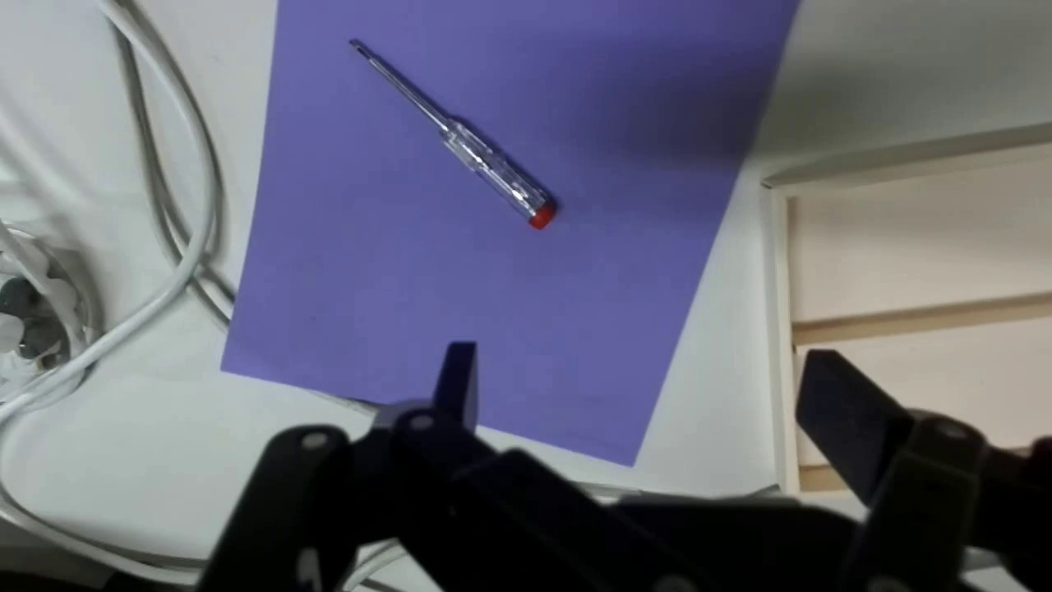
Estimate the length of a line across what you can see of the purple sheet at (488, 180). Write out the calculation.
Actual span: about 25.6 cm
Opposite edges: (266, 128), (715, 233)
Apparent span = sqrt((715 - 266)^2 + (233 - 128)^2) = 461 px
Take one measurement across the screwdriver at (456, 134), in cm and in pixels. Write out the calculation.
Actual span: about 14.0 cm
Opposite edges: (353, 40), (550, 219)
Apparent span = sqrt((550 - 353)^2 + (219 - 40)^2) = 266 px
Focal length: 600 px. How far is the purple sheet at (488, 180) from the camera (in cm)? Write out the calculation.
Distance from the camera = focal length * actual span / apparent span = 600 * 25.6 / 461 = 33.3 cm
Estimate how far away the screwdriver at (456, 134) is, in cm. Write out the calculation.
Distance from the camera = focal length * actual span / apparent span = 600 * 14.0 / 266 = 31.6 cm
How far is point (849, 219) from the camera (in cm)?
32.0
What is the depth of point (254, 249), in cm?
35.6
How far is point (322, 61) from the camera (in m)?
0.323
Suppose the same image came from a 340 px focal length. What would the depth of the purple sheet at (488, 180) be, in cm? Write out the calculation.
Distance from the camera = focal length * actual span / apparent span = 340 * 25.6 / 461 = 18.9 cm
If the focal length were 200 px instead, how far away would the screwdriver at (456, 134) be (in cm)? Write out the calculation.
Distance from the camera = focal length * actual span / apparent span = 200 * 14.0 / 266 = 10.5 cm
